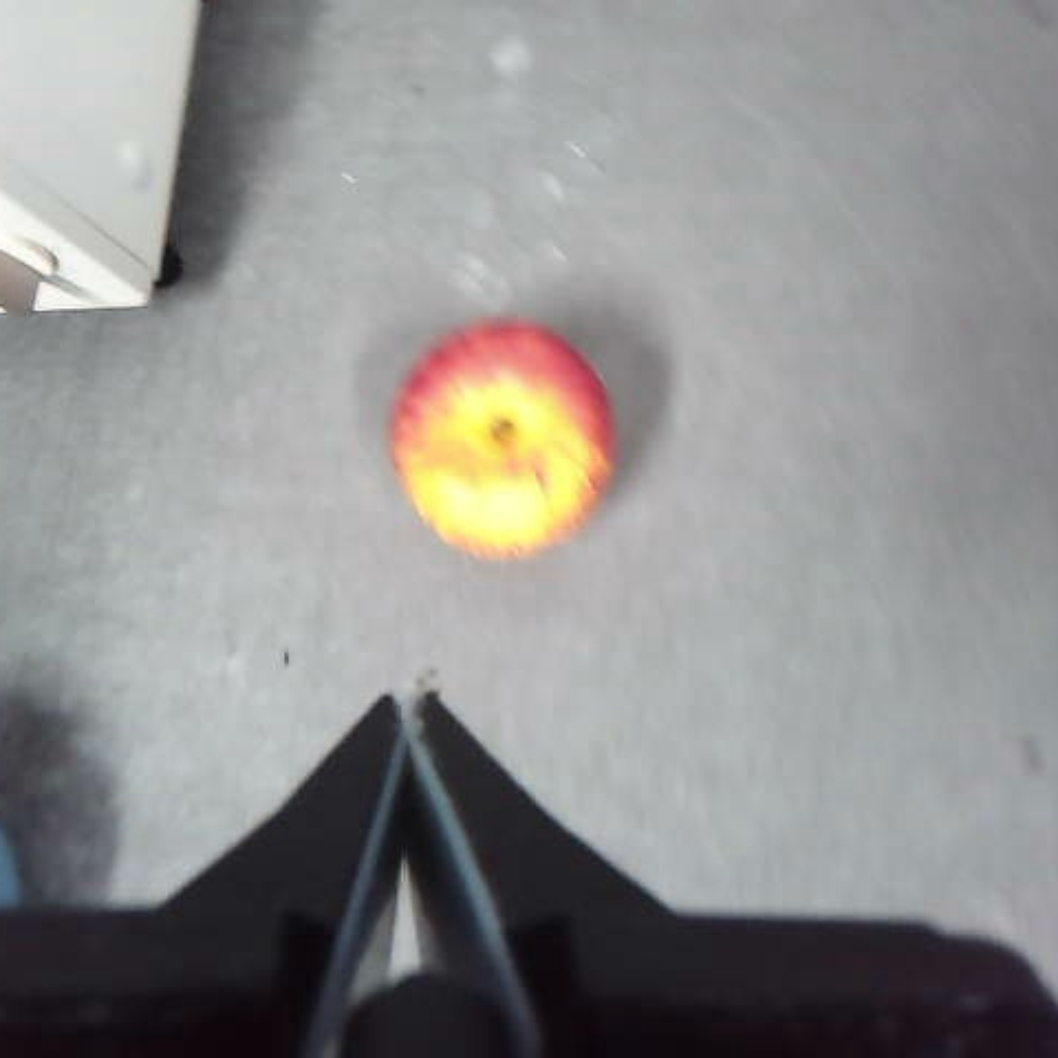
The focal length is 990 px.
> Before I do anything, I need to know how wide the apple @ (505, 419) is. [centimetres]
The apple @ (505, 419): about 7.3 centimetres.
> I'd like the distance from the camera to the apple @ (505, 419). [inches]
It's about 12.3 inches away.
